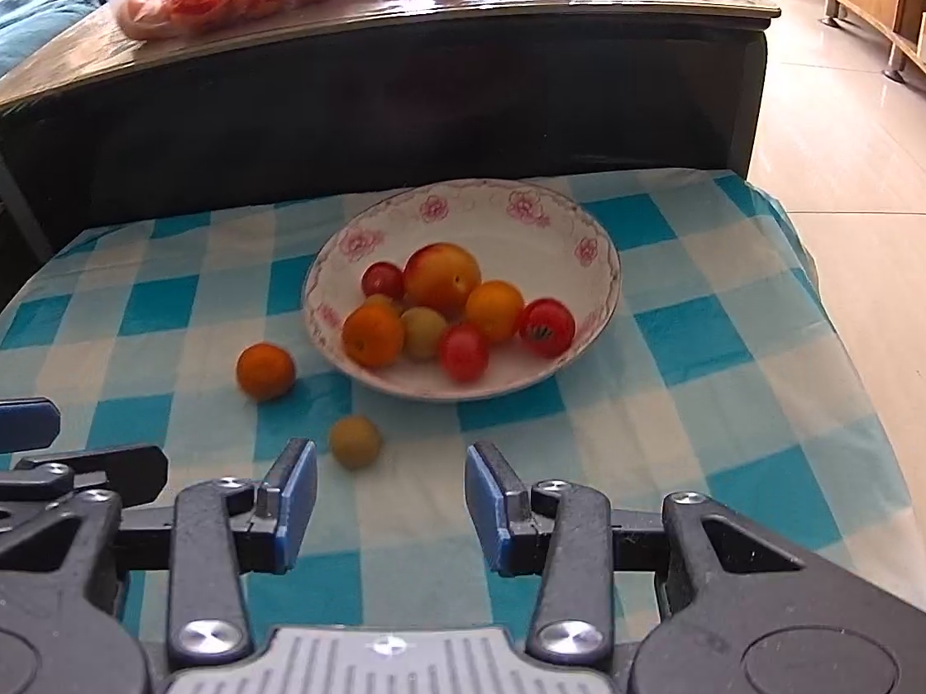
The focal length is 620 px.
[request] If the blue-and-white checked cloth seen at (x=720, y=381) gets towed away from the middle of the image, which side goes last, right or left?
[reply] Left
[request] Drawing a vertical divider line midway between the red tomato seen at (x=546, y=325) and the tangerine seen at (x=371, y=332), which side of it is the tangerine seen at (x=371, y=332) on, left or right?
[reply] Left
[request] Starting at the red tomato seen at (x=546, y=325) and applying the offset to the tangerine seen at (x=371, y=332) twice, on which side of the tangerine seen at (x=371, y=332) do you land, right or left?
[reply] Left
